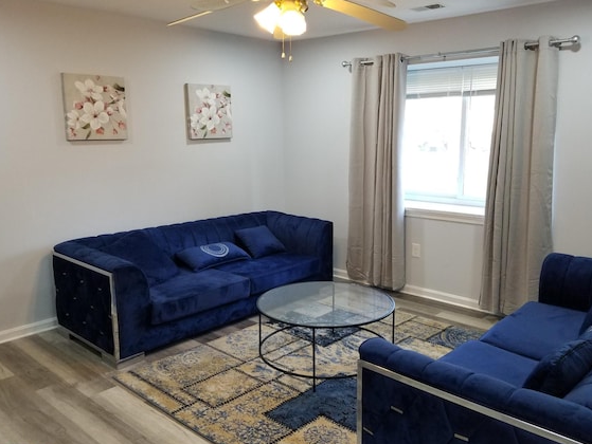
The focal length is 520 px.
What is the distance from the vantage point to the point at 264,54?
17.2 ft

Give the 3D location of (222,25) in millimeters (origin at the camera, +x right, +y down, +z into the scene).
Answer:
(-620, -1670, 4442)

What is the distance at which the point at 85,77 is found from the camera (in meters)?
3.94

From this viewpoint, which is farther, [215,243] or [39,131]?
[215,243]

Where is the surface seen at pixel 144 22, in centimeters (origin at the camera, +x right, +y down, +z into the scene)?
(-123, -162, 427)

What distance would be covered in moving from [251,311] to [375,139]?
1886 millimetres

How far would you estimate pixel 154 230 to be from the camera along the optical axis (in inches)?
172

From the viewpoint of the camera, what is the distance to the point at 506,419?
5.30 feet

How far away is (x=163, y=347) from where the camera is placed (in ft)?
12.1

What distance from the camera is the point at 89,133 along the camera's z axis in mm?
4013

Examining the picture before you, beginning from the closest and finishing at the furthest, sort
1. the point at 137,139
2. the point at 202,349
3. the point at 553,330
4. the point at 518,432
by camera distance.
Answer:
the point at 518,432, the point at 553,330, the point at 202,349, the point at 137,139

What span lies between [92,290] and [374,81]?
289 cm

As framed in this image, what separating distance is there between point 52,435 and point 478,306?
3.23 m

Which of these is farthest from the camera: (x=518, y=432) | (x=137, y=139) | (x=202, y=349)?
(x=137, y=139)

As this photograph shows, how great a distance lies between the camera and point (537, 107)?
12.2ft

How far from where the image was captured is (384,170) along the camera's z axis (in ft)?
15.2

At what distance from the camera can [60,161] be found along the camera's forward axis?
154 inches

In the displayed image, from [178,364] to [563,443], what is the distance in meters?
2.49

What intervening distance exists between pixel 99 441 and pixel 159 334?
3.30 ft

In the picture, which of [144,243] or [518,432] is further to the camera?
[144,243]

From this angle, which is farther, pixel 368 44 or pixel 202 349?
pixel 368 44

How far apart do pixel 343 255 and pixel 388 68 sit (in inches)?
73.6

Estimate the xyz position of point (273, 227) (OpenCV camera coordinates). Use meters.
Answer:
(-0.22, 0.06, 5.11)
